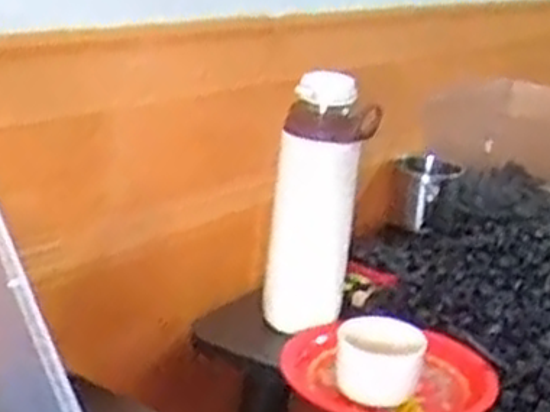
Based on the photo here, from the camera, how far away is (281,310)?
0.87 meters

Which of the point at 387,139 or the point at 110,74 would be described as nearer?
the point at 110,74

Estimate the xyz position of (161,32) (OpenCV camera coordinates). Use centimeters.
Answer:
(-8.7, -13.3, 76.0)

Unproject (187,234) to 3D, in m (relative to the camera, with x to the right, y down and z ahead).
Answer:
(-0.081, 0.027, 0.927)

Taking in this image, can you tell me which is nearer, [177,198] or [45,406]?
[45,406]

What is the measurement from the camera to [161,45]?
77.5 centimetres

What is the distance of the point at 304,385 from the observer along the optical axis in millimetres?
770

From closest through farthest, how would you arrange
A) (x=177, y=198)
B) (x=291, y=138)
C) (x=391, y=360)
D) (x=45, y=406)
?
1. (x=45, y=406)
2. (x=391, y=360)
3. (x=291, y=138)
4. (x=177, y=198)

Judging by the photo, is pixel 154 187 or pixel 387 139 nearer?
pixel 154 187

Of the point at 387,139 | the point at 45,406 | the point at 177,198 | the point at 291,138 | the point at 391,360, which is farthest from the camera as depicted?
the point at 387,139

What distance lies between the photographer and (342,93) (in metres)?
0.80

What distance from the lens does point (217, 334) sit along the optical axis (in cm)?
83.8

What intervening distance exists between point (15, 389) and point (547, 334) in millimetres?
552

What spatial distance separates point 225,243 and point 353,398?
0.25 meters

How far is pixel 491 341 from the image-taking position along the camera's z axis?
33.45 inches

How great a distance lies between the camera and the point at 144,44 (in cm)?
76.8

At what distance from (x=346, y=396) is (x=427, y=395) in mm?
76

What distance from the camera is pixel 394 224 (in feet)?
3.71

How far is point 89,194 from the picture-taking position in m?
0.85

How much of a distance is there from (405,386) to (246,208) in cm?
27.4

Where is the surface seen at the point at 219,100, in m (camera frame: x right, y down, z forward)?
(-0.049, -0.093, 0.875)

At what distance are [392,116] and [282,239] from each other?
41.0 centimetres

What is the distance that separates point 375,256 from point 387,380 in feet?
0.84
